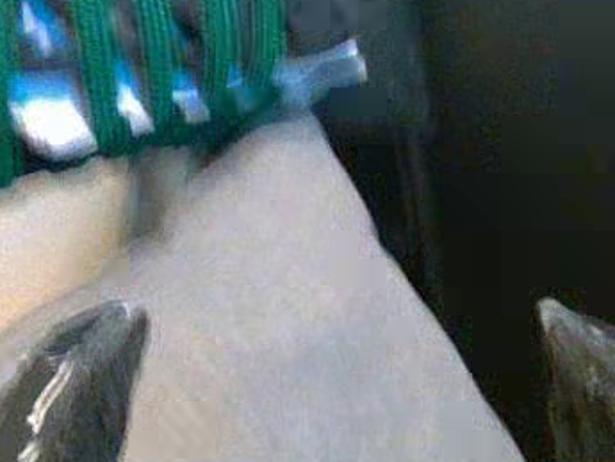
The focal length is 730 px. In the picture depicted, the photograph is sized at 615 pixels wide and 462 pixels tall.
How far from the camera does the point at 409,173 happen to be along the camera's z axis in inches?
18.23

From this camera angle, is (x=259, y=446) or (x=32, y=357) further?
(x=259, y=446)

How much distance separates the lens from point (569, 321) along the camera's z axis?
0.106 m

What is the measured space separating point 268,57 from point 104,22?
94 mm

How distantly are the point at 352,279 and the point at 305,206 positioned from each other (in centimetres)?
4.0

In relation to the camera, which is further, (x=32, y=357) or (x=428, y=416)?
(x=428, y=416)

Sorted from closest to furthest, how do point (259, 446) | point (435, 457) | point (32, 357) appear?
point (32, 357), point (259, 446), point (435, 457)

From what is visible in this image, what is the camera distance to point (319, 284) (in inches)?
11.68

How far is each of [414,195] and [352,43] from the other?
0.410ft

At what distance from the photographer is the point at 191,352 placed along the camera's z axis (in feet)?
0.809

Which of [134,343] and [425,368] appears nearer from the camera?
[134,343]

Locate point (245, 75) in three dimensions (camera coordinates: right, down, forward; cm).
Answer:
(-2.8, -6.9, 32.1)

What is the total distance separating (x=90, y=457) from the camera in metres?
0.088

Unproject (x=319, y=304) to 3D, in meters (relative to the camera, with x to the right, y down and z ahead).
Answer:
(0.004, 0.029, 0.289)

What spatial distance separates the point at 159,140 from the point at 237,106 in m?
0.043

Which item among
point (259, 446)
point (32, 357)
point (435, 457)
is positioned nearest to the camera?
point (32, 357)

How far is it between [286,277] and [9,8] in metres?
0.143

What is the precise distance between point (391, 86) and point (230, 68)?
0.142m

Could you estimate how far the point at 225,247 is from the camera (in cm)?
29.6

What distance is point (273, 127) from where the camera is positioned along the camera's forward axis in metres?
0.353

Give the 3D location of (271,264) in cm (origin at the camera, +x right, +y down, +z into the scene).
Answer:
(-1.5, 1.4, 29.4)

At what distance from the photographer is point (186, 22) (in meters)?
0.286

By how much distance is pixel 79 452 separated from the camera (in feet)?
0.276
